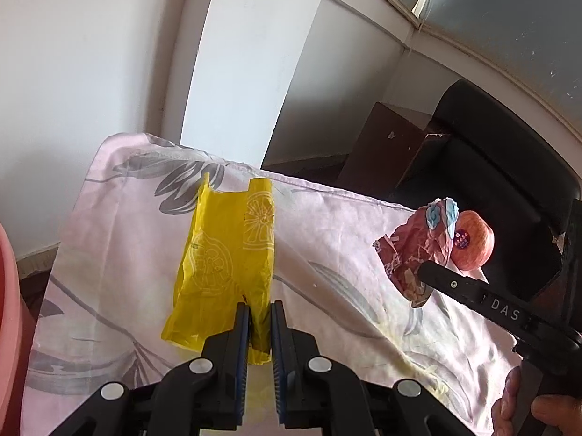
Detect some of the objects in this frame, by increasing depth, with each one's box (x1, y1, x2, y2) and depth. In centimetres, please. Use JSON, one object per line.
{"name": "red apple", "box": [450, 210, 494, 272], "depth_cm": 30.0}
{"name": "brown wooden box", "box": [337, 102, 450, 199], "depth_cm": 71.6}

